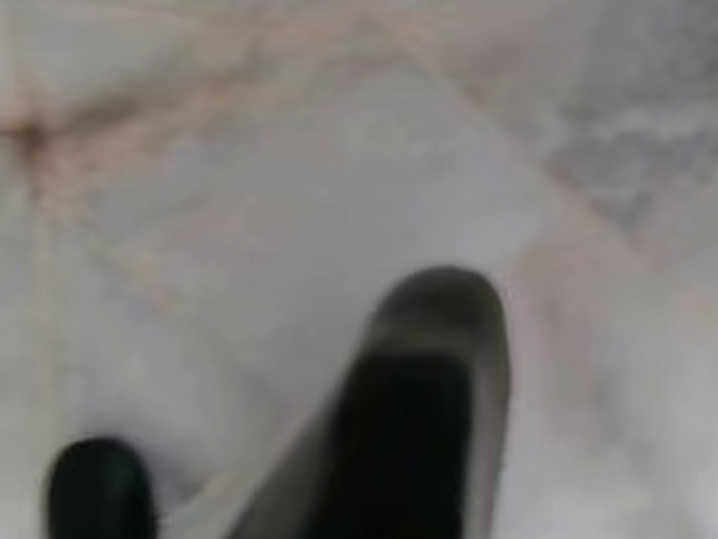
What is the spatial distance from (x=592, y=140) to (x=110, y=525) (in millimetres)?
392

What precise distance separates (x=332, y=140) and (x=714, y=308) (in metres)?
0.280

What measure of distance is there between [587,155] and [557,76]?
2.33 inches

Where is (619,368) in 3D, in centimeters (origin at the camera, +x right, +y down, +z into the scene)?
(17.3, 6.5, 64.9)

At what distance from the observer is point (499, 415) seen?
0.079 meters

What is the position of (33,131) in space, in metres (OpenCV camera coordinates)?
(-0.218, -0.095, 0.716)

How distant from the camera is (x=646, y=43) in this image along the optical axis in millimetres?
666

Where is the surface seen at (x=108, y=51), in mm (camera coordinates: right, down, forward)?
(-169, -151, 715)

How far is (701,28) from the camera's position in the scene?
2.173 ft

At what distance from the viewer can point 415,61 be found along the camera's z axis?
27.06 inches

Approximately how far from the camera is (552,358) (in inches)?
25.85

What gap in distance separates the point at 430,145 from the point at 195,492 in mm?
277

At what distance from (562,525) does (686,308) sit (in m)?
0.165

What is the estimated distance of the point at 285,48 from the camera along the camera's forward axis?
0.699 m

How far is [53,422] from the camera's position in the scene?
2.274 ft

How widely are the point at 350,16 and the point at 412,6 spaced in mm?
44

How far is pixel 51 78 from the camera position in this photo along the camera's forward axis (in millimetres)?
719

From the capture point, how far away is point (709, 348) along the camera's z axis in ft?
2.099
